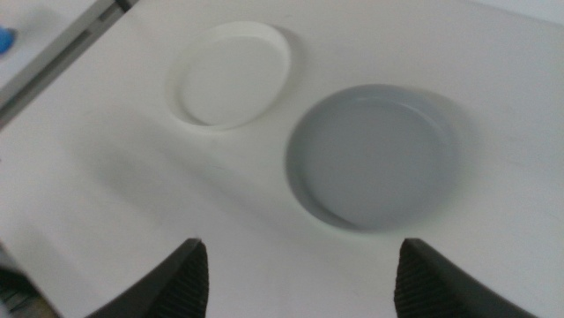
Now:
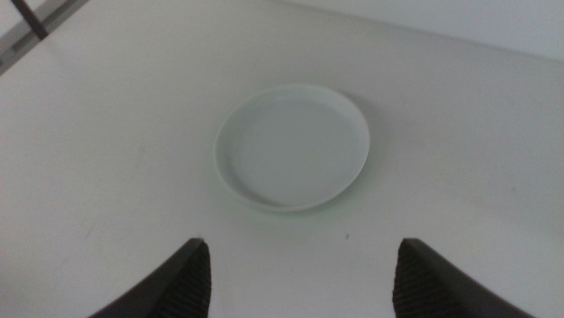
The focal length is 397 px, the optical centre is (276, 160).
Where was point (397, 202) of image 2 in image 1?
[486, 235]
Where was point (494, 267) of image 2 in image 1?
out of view
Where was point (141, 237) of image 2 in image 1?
[207, 234]
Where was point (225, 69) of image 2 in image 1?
[302, 56]
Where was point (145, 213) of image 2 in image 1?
[212, 209]
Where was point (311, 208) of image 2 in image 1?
[384, 229]
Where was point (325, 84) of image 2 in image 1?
[413, 81]
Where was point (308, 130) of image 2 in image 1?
[389, 136]
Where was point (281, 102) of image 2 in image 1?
[361, 99]
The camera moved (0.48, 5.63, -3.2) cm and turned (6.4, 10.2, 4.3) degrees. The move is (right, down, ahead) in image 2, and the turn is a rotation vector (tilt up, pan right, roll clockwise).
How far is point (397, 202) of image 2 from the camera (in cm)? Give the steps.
Same point in image 1: (486, 235)
Lens distortion: small
Corrected for the turn = (486, 235) rotated by (-6.4, -10.2, -4.3) degrees = (413, 262)
Shift in y = 262 − 202 = 60 px
Pixels from centre = 262 − 160 = 102 px
Depth = (focal length × move down − pixels from centre × move ahead) / shift = (397 × 5.63 − 102 × (-3.2)) / 60 = (2235.11 − (-326.4)) / 60 = 2561.51 / 60 = 42.7 cm
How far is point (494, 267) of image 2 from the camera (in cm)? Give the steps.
Same point in image 1: out of view, so can't triangulate
Depth ≈ 37.8 cm
